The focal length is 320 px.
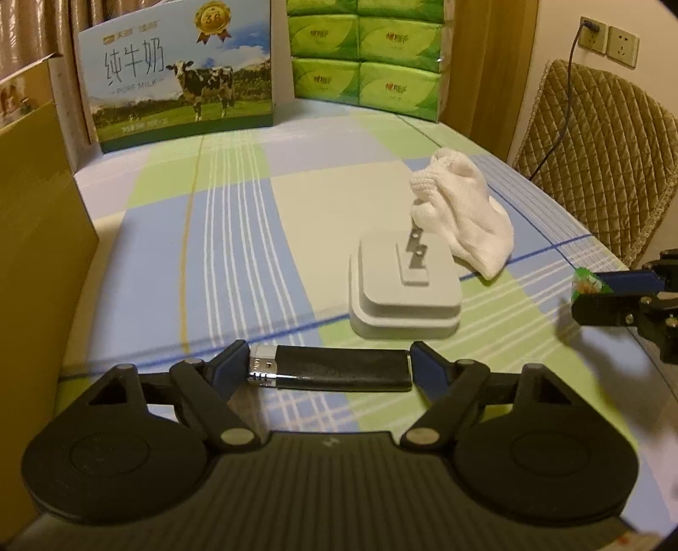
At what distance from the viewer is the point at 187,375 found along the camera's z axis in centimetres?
8.8

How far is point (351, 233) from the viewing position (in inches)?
9.23

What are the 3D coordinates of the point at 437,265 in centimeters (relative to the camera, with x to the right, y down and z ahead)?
(6.1, -0.2, 17.2)

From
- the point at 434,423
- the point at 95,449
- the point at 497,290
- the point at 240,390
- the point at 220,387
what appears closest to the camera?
the point at 95,449

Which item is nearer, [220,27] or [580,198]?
[220,27]

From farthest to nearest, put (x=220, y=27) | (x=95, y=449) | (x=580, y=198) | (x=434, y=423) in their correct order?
(x=580, y=198) > (x=220, y=27) > (x=434, y=423) > (x=95, y=449)

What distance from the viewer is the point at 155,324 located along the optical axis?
16.8 centimetres

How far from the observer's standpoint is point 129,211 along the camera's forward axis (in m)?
0.25

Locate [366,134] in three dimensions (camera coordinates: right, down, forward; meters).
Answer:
(0.046, -0.175, 0.384)

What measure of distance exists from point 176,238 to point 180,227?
14mm

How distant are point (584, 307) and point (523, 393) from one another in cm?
10.8

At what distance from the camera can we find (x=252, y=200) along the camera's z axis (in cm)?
26.4

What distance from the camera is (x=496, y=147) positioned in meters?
0.78

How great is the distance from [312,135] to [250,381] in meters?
0.33

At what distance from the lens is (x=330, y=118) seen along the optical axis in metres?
0.43

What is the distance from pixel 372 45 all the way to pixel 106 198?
0.43 m

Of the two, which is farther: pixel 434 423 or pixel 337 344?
pixel 337 344

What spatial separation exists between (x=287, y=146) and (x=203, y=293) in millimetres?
229

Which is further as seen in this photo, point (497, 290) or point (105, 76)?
point (105, 76)

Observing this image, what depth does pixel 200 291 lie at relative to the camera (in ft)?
0.62

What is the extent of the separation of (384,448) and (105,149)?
1.667 ft

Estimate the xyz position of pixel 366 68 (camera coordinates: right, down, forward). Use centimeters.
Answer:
(5.7, -31.8, 42.6)

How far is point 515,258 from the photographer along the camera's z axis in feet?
0.72
